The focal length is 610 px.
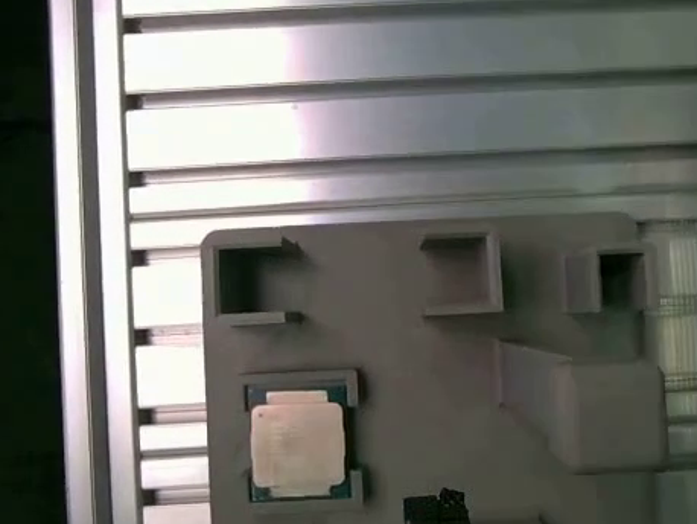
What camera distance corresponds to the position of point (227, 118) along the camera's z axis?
31.7cm

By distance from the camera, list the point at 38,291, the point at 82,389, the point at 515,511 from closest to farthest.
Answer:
the point at 515,511 < the point at 82,389 < the point at 38,291

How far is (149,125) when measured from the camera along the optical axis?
0.319 meters

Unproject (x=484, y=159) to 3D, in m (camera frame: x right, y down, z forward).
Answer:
(0.070, -0.053, 0.307)

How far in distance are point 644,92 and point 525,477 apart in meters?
0.206

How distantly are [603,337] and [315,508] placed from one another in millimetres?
162

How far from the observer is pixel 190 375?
30.8 centimetres

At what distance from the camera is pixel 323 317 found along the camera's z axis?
29.9 cm

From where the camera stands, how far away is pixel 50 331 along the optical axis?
1.167 meters

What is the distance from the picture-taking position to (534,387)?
201 millimetres

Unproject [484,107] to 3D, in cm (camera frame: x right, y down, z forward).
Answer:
(7.0, -7.9, 30.8)

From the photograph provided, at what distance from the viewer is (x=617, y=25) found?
12.10 inches

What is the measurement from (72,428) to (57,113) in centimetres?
16.0

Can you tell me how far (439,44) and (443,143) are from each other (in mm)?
52

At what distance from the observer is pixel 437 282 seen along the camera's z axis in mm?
296

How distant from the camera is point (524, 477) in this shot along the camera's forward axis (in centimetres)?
28.7

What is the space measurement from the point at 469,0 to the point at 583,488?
0.835 feet

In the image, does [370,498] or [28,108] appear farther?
[28,108]

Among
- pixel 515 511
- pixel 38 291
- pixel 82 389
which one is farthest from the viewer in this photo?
pixel 38 291

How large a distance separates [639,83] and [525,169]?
0.249 ft

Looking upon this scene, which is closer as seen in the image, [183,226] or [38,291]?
[183,226]

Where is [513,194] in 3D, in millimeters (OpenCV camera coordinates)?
(85, -35, 305)
